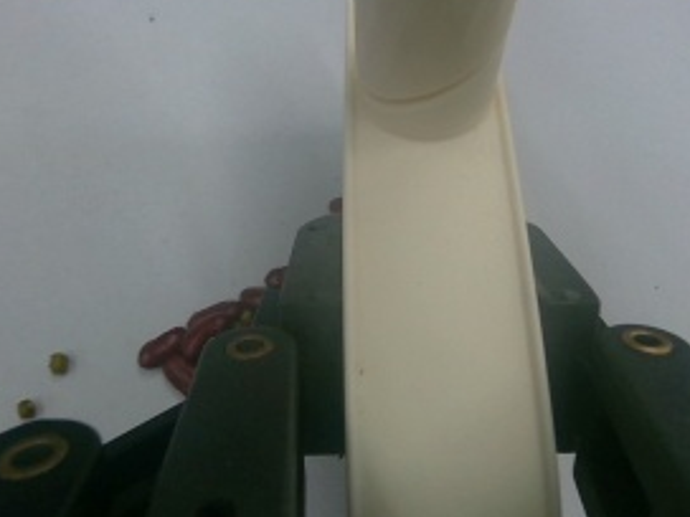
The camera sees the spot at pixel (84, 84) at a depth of 191 mm.
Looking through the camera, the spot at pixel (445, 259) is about 80 mm away.
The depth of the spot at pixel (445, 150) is 88 mm.
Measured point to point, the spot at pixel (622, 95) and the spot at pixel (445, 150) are 172 mm apart.
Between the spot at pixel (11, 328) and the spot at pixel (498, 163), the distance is 134 mm.
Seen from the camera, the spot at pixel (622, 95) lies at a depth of 221 mm.
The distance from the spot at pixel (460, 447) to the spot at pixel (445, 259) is 26 mm.
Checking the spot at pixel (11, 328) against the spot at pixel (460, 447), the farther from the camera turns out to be the spot at pixel (11, 328).
